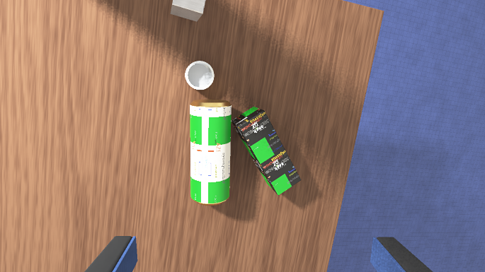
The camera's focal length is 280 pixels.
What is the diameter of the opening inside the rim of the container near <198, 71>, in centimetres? 3.1
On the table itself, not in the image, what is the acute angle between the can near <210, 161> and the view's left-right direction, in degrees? 88
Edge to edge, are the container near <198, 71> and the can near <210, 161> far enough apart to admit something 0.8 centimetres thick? yes
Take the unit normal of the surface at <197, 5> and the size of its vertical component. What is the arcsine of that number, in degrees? 90
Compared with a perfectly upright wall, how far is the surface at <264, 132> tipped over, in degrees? 90
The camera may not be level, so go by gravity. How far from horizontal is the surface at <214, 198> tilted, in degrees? 1
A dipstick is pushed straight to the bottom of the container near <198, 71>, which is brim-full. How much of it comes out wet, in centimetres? 1.4
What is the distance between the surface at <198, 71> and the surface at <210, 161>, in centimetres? 12.1
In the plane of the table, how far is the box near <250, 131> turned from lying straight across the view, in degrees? 61
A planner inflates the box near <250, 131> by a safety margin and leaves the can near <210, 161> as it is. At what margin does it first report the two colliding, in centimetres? 0.7
